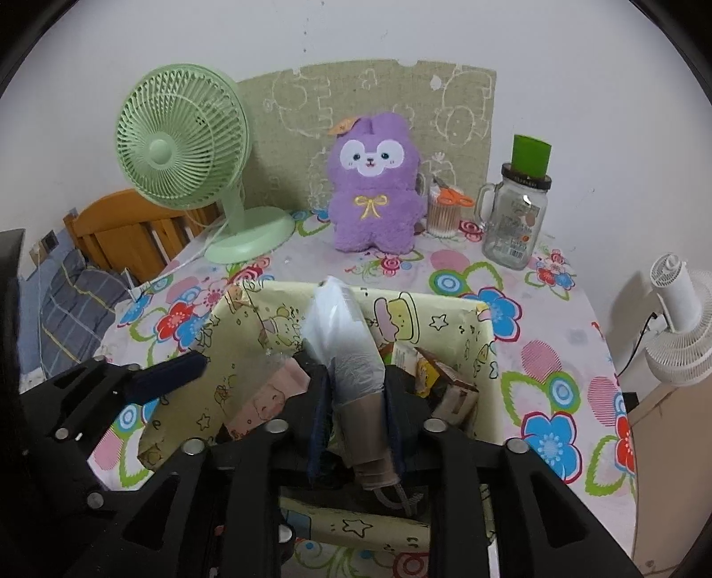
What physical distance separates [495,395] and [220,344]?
0.18 m

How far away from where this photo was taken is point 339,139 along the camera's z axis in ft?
1.17

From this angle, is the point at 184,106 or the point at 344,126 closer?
the point at 184,106

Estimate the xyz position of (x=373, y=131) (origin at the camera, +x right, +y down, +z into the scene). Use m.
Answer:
(0.029, -0.257, 0.349)

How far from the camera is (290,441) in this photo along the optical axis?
0.243ft

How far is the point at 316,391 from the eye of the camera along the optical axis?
0.10m

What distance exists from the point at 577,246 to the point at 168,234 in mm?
967

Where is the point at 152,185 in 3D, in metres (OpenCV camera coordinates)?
(-0.270, -0.161, 0.269)

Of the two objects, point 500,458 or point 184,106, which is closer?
point 500,458

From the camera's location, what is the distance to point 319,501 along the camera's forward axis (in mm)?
164

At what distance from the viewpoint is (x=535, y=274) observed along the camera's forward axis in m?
0.34

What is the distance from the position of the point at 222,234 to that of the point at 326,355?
40.1cm

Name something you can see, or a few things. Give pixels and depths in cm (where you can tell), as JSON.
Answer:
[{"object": "yellow bow", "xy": [370, 202], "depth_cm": 34.6}, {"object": "glass handled jar", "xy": [516, 218]}, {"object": "beige printed board", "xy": [463, 102], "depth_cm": 31.5}, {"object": "cotton-swab cup", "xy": [442, 218], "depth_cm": 38.9}, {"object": "green desk fan", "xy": [182, 142], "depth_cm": 23.0}, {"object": "floral tablecloth", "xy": [552, 378], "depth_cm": 22.1}]

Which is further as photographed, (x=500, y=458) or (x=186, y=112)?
(x=186, y=112)

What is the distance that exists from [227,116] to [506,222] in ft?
1.21

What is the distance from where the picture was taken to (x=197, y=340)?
0.17 metres

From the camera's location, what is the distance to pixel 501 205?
0.31m

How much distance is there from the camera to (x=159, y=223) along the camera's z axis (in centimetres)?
57.4
